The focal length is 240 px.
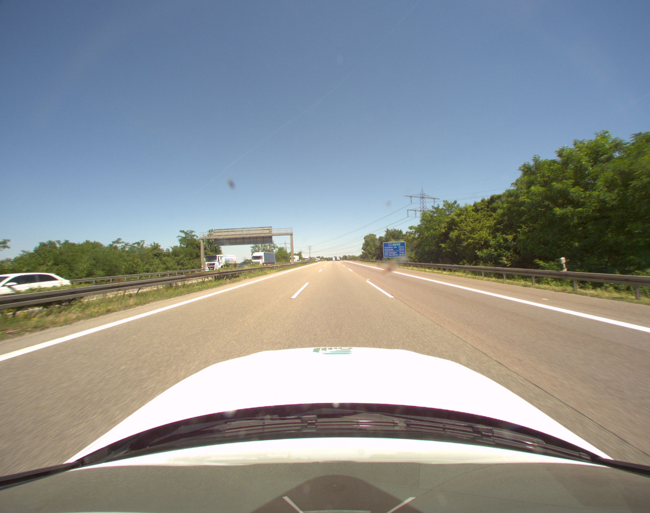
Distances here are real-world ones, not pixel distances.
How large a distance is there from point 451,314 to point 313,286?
7.79 m

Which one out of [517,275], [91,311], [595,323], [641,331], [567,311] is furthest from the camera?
[517,275]

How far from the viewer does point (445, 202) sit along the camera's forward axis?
35.6 m

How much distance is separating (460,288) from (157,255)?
4746 centimetres

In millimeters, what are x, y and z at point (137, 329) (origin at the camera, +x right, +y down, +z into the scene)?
(-4327, 1648, 5483)

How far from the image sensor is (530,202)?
579 inches

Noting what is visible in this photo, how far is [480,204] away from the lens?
2880cm

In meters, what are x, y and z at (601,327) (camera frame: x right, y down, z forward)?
(5.42, 1.42, 4.84)

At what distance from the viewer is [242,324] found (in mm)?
5656

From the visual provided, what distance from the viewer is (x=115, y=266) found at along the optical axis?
103ft

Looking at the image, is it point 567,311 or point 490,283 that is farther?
point 490,283

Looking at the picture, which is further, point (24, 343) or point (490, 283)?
point (490, 283)

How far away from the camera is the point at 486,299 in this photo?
26.8ft

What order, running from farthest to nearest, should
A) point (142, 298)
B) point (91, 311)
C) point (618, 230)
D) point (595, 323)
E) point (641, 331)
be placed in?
1. point (618, 230)
2. point (142, 298)
3. point (91, 311)
4. point (595, 323)
5. point (641, 331)

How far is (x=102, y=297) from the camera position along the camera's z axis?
875 cm

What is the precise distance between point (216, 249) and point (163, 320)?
6028 centimetres

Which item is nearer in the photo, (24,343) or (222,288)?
(24,343)

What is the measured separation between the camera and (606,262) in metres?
11.9

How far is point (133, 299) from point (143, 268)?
35177 millimetres

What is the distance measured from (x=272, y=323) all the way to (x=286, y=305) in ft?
7.12

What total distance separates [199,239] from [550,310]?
216 feet

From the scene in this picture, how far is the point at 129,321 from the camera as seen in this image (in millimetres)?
6177

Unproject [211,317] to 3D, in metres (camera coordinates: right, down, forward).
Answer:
(-3.09, 1.63, 6.39)
